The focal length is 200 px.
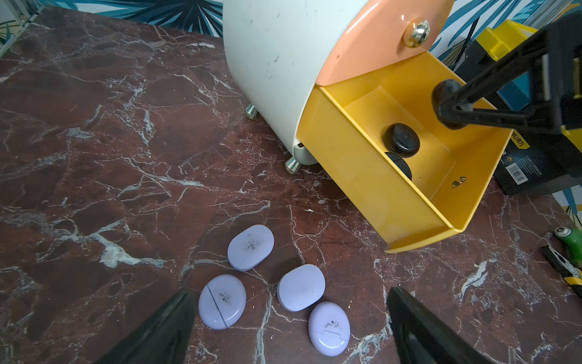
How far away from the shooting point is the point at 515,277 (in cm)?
35.4

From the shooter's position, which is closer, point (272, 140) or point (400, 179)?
point (400, 179)

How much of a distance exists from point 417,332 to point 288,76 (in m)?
0.196

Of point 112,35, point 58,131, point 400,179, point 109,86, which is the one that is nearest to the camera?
point 400,179

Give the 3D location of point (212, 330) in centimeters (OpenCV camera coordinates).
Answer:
(-8.5, 15.3, 22.3)

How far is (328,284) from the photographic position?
10.79 inches

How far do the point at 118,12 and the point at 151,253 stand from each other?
0.502 m

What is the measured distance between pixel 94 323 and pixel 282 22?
32.7cm

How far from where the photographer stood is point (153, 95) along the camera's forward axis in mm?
351

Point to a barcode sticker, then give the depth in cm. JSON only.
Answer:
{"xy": [516, 171], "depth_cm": 43.3}

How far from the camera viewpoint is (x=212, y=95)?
385 mm

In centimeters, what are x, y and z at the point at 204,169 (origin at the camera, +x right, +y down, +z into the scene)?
(-13.1, -1.7, 30.9)

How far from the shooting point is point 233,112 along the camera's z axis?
14.82 inches

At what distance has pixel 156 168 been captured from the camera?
29.2 cm

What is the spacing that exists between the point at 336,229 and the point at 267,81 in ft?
0.713

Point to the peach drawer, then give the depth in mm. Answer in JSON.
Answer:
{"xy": [362, 41], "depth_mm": 170}

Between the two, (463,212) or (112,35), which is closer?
(463,212)

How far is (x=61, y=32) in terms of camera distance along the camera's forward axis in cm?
36.9

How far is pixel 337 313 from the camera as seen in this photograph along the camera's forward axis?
0.242 meters
